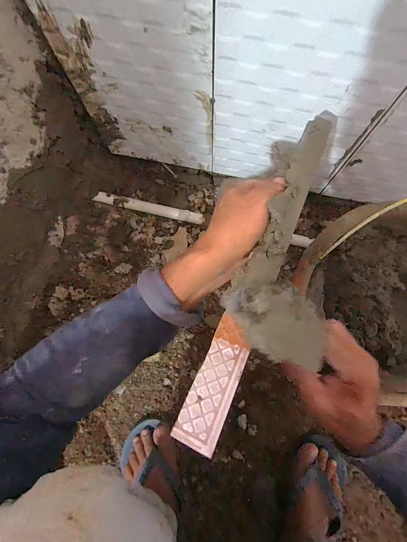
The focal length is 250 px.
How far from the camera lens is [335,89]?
0.35 metres

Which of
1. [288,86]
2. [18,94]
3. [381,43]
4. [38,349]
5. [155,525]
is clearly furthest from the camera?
[18,94]

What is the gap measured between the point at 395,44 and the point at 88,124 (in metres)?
0.56

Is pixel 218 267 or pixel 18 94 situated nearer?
pixel 218 267

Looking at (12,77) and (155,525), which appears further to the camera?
(12,77)

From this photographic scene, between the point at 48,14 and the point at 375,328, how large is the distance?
2.157 feet

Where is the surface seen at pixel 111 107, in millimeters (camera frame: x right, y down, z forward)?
(-174, -311, 478)

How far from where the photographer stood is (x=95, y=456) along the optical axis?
520mm

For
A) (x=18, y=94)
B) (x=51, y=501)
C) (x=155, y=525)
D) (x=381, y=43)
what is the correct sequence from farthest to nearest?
(x=18, y=94)
(x=381, y=43)
(x=155, y=525)
(x=51, y=501)

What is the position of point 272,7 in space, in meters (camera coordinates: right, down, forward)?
(0.077, -0.294, 0.281)

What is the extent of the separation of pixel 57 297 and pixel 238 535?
0.60 m

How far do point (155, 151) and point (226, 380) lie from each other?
0.54 metres

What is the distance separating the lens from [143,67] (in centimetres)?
38.7

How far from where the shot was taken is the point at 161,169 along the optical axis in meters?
0.63

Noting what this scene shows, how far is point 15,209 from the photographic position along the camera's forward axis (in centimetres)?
44.6

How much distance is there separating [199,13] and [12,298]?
21.33 inches

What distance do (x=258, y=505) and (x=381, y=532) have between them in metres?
0.25

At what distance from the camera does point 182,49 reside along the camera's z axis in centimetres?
34.5

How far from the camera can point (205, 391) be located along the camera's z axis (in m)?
0.20

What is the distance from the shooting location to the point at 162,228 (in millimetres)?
620

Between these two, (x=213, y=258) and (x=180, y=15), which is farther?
(x=180, y=15)

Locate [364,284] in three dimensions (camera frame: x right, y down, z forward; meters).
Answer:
(0.264, 0.022, 0.412)

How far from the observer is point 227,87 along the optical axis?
38.4 cm
